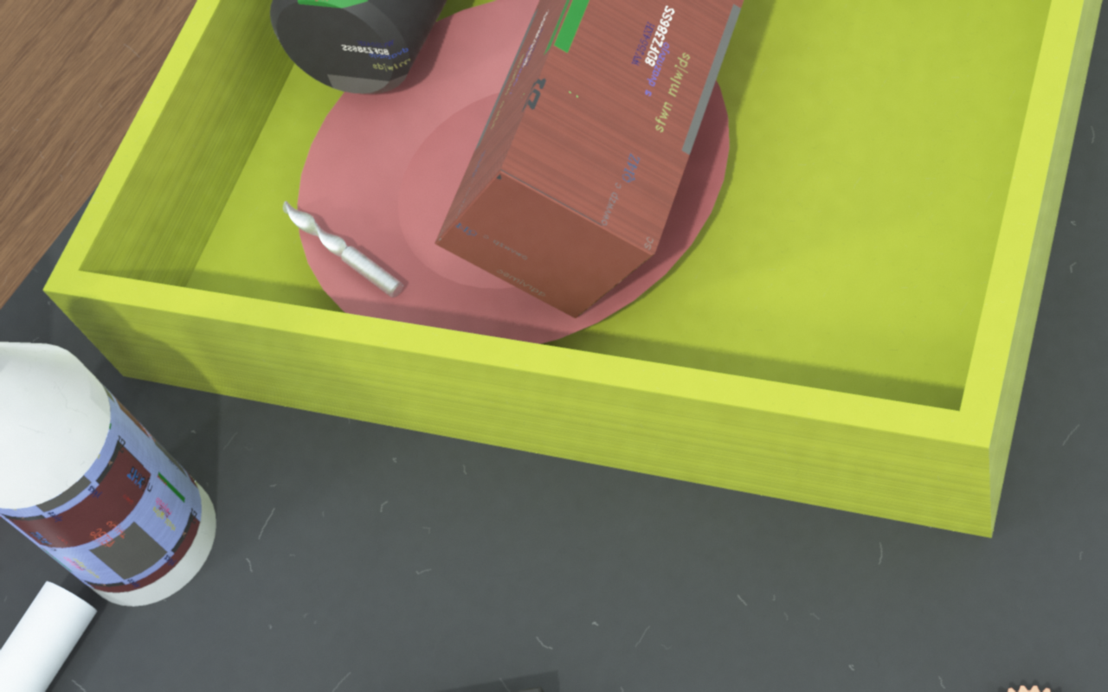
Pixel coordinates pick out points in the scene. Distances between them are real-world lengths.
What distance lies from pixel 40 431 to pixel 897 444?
31.0cm

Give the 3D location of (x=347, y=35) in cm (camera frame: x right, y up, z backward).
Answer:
(-9.4, 14.2, -72.7)

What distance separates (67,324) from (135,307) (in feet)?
0.389

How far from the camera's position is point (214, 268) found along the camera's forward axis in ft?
2.512

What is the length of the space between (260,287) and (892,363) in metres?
0.297

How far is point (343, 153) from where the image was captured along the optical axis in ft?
2.502

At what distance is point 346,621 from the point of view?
2.145 ft

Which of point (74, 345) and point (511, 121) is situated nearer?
point (511, 121)

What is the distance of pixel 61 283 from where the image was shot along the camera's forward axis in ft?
2.252

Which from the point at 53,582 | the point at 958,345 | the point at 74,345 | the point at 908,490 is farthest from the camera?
the point at 74,345

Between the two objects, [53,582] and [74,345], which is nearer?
[53,582]

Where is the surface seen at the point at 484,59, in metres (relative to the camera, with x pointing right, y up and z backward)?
(-0.034, 0.140, -0.779)

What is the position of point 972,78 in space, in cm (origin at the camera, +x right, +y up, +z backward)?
(18.8, 12.0, -71.5)

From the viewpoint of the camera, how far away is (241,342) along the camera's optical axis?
26.32 inches

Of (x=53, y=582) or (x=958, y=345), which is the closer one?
(x=958, y=345)

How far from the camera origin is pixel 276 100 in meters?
0.814

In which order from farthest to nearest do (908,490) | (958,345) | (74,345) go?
(74,345) → (958,345) → (908,490)

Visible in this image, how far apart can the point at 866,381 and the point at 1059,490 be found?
0.087 metres

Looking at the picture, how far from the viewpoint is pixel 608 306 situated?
0.675m

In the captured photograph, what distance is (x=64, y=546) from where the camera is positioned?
630mm

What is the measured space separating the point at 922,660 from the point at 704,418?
0.393ft

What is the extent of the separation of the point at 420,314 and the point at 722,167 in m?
0.148

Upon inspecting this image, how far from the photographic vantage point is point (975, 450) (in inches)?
21.59
